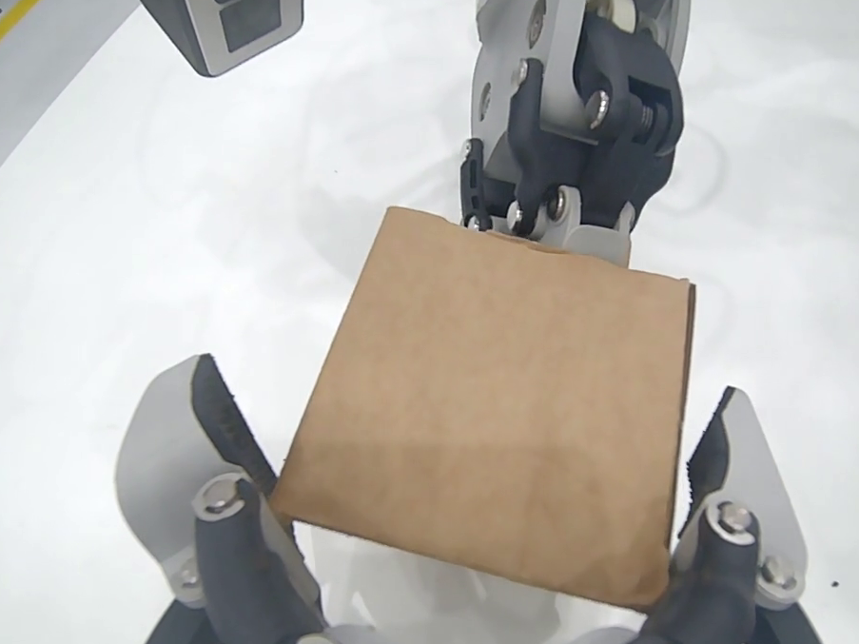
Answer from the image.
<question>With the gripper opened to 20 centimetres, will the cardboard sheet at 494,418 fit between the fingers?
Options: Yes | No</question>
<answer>Yes</answer>
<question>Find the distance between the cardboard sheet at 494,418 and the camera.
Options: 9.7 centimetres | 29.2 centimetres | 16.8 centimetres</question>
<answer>9.7 centimetres</answer>
